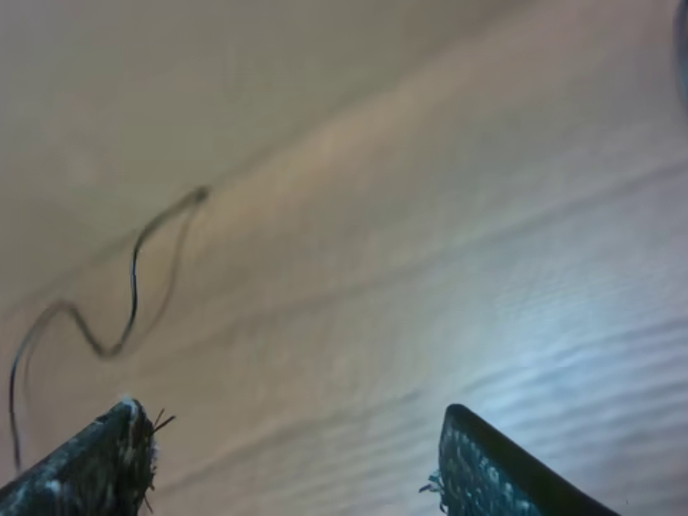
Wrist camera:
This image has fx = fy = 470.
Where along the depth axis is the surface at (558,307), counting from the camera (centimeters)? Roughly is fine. 30 centimeters or so.
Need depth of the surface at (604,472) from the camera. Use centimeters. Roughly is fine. 26 centimeters or so.
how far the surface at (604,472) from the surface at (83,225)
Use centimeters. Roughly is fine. My estimate is 52 centimeters.
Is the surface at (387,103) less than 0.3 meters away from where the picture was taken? no
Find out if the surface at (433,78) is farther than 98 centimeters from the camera no
